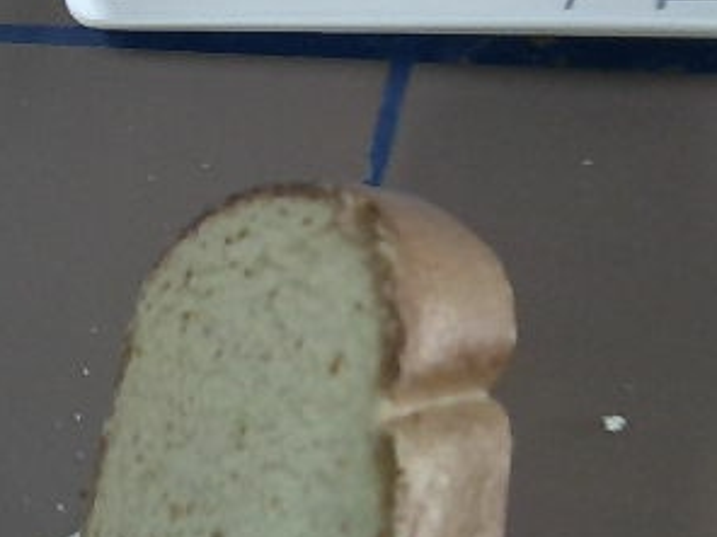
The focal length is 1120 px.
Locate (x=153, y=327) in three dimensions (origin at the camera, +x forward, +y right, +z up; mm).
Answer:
(185, -34, -10)

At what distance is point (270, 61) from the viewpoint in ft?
1.412

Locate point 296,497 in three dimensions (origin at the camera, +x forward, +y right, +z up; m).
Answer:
(0.151, -0.008, -0.031)

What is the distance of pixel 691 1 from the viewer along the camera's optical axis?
32.2cm

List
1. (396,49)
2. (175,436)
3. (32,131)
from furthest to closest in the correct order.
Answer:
(32,131), (396,49), (175,436)

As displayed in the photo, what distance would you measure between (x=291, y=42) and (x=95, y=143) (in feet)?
0.387

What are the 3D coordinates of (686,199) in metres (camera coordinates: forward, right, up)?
(0.314, 0.089, 0.019)

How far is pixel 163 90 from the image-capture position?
0.470 meters

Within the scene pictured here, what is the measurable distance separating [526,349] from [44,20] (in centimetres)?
32.3

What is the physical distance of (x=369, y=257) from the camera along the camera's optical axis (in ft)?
0.494

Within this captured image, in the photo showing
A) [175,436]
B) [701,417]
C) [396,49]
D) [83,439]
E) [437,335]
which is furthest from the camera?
[83,439]

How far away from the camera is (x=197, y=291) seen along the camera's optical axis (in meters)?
0.178

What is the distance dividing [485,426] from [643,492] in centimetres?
17.5

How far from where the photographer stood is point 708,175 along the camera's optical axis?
1.021ft

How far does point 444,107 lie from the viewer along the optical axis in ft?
1.223

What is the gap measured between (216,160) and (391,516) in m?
0.317

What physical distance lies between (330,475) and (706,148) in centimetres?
20.2

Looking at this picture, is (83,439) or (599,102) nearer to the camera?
(599,102)

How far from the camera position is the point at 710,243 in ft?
1.007

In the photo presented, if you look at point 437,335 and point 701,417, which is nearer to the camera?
point 437,335

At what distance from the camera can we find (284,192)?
166mm

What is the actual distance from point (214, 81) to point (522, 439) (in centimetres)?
20.2

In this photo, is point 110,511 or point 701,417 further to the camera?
point 701,417
